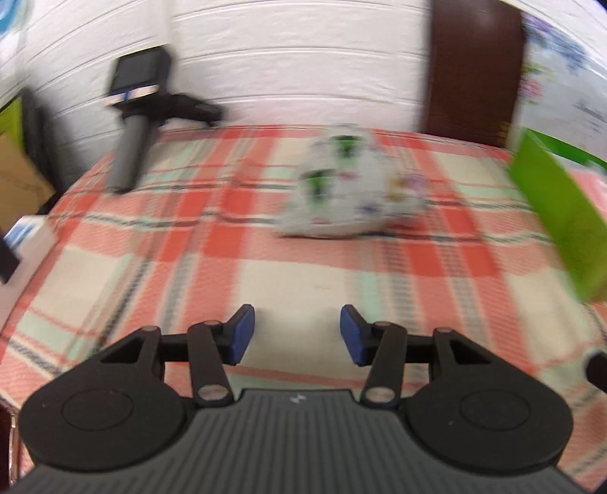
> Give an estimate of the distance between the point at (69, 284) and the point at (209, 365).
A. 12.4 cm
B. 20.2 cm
B. 20.2 cm
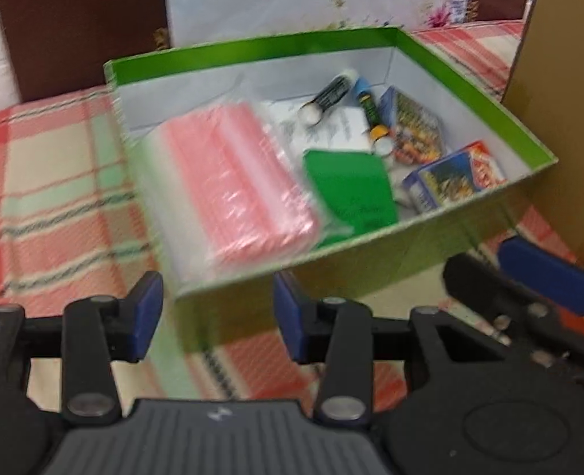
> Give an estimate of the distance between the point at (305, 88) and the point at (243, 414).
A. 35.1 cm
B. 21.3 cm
A. 35.1 cm
